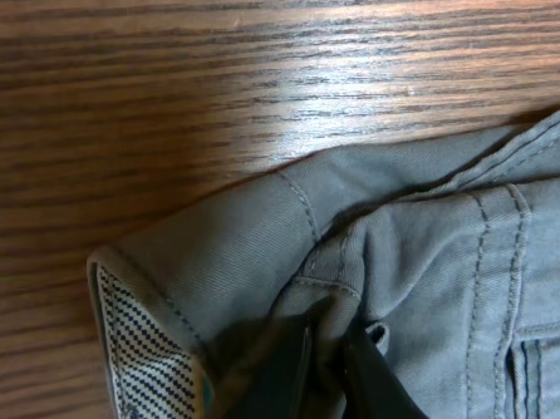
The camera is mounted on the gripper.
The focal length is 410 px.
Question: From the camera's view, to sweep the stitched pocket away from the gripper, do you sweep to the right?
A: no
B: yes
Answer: B: yes

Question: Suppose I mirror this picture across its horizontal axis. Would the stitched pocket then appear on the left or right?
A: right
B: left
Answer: A: right

